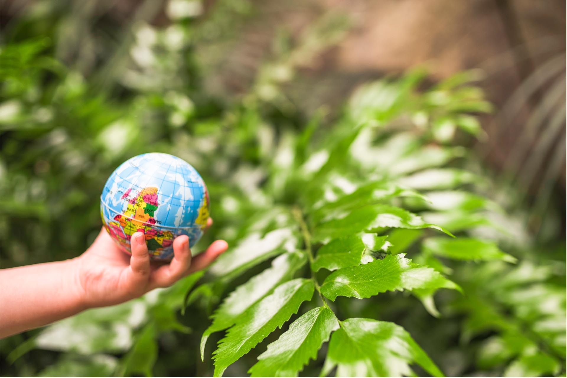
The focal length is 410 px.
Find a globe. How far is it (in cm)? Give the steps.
Location: (155, 203)
Endpoints: (100, 202), (208, 203)
Span in pixels = sqrt((208 - 100)^2 + (203 - 202)^2) = 108 px
Real span ≈ 7.0 cm
Depth = focal length * real span / span in pixels = 410 * 7.0 / 108 = 26.6 cm
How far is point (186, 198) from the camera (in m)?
0.271
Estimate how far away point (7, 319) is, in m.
0.263
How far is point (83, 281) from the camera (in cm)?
28.1
